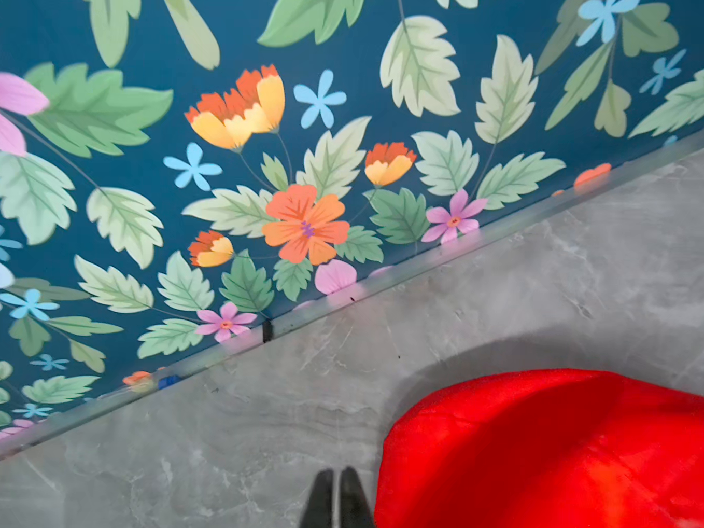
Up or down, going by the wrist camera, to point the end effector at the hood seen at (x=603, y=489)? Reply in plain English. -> Down in the wrist-cam view.
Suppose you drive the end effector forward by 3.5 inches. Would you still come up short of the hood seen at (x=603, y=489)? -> no
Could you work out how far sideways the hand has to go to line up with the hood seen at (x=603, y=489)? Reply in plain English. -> It's 4.5 inches to the right.
